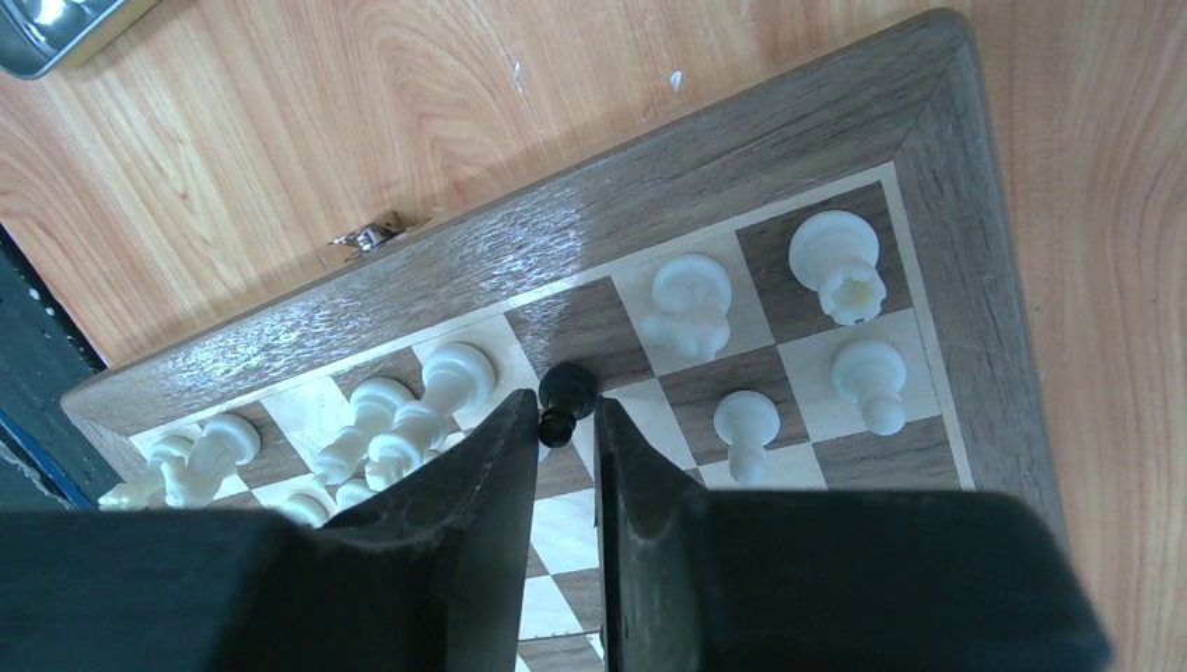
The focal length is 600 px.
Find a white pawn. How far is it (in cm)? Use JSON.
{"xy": [748, 413], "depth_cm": 14.7}
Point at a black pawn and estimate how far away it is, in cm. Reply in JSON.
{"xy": [570, 384], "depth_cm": 15.5}
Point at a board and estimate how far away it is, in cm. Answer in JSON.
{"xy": [858, 136], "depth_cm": 11.9}
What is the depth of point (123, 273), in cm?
20.8
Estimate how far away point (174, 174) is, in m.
0.185
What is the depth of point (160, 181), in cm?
18.7
